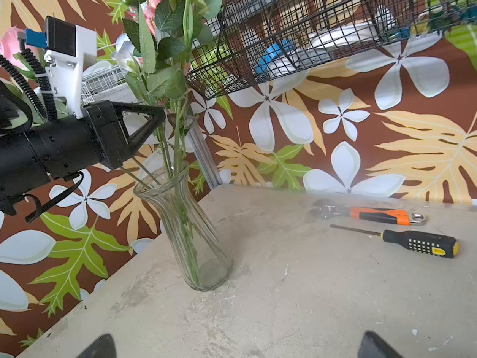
Prompt: To line the vase at 205,260 up horizontally with the screwdriver at 440,245 in the image, which way should it not slide, right or left?
Response: Left

Prompt: After a horizontal mirror of the image, is the vase at 205,260 found to the left or right of the screwdriver at 440,245?
Response: Right

